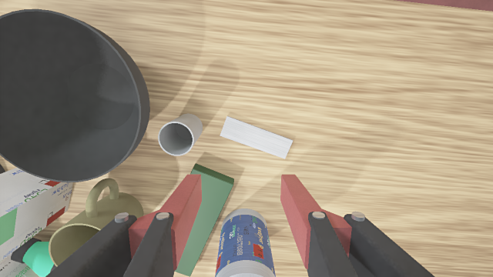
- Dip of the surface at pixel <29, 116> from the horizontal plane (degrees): 58
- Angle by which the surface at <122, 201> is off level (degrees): 84
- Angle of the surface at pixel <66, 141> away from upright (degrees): 39
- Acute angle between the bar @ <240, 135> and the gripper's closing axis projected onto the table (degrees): 20
